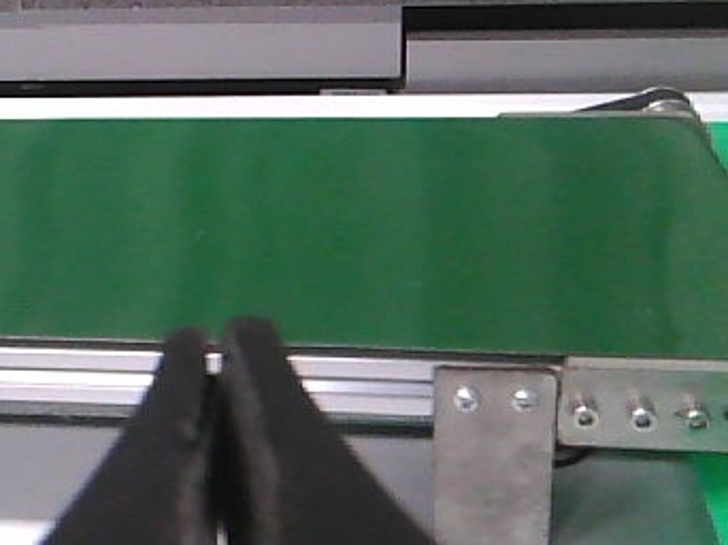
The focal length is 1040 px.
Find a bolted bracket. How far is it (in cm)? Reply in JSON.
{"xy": [494, 409], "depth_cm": 29.7}
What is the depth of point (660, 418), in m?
0.29
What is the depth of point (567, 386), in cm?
29.1
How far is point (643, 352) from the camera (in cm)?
29.2
